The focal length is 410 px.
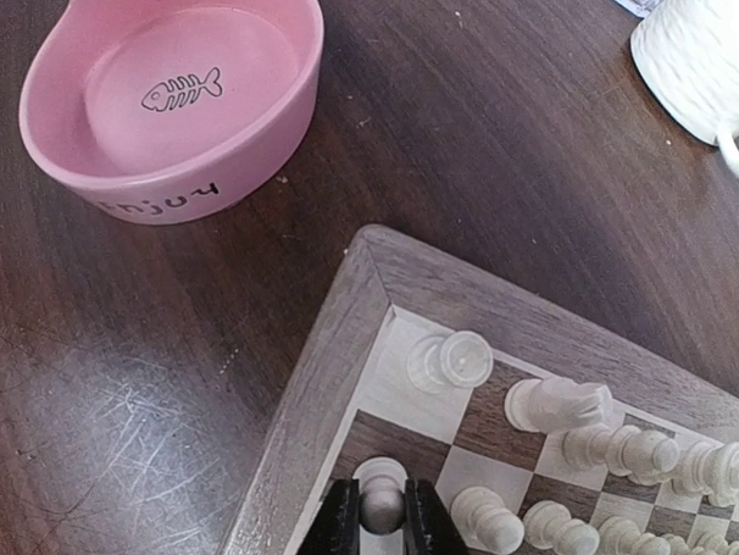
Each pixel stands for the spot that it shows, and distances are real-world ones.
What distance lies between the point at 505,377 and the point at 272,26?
17.6 cm

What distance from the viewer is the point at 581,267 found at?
6.40 inches

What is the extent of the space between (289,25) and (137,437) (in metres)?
0.18

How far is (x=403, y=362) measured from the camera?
121 millimetres

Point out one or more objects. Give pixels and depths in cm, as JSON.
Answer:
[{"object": "pawn", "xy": [383, 505], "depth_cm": 8.3}, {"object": "rook", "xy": [450, 360], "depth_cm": 9.2}, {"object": "knight", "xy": [560, 405], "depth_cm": 9.1}, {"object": "board", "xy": [299, 415], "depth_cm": 11.3}]

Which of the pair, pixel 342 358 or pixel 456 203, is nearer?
pixel 342 358

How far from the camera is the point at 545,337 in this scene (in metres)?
0.13

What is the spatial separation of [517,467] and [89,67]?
24.2 cm

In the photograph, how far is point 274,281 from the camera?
0.15m

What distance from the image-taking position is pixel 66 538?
0.11 meters

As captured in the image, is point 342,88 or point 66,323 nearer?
point 66,323

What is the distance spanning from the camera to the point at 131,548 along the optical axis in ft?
0.38

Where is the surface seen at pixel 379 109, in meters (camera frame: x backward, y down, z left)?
(-0.171, -0.073, -0.004)

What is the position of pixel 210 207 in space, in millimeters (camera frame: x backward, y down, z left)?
(-144, -26, 59)

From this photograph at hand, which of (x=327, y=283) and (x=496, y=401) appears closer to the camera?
(x=496, y=401)

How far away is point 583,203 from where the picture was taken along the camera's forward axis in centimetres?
17.1

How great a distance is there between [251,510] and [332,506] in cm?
4.2

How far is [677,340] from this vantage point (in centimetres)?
16.0
